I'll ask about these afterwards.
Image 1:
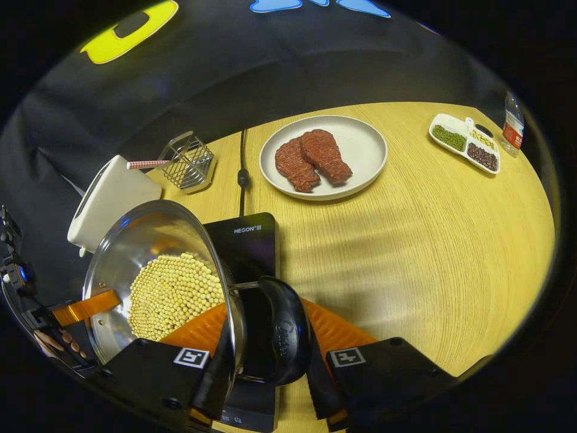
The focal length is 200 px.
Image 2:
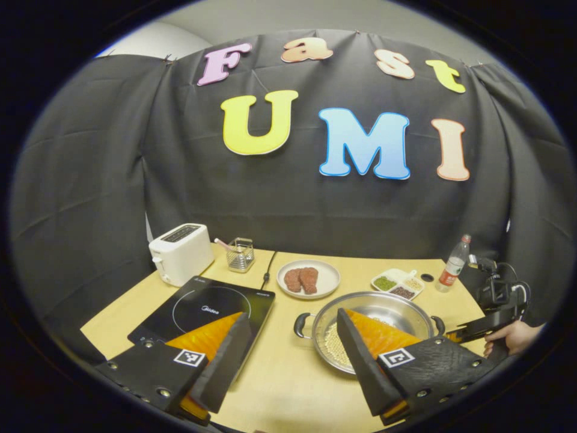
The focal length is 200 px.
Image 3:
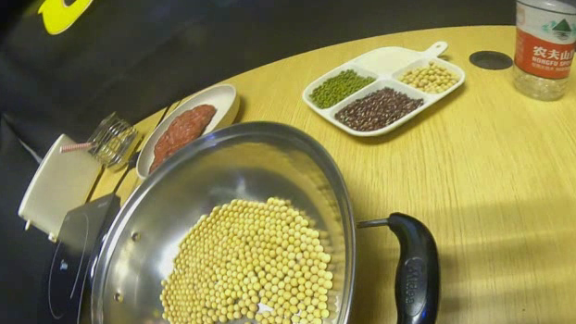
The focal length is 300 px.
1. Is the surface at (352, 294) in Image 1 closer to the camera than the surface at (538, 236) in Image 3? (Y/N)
N
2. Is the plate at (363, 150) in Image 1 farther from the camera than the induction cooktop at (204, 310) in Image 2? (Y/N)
N
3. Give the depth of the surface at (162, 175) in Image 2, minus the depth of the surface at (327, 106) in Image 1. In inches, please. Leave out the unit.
18.8
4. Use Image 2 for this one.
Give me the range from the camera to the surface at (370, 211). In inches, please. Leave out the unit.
30.3
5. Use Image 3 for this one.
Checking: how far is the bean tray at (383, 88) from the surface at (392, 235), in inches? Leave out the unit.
7.8
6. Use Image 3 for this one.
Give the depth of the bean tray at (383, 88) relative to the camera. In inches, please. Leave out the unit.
12.4
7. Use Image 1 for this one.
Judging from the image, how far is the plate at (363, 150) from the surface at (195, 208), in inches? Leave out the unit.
12.6
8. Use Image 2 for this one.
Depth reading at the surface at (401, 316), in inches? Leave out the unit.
15.3
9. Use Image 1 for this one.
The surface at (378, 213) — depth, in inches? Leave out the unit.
9.1
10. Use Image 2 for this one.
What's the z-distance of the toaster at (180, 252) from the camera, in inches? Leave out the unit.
21.4
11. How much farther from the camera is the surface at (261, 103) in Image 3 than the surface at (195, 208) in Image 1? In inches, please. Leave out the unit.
4.6
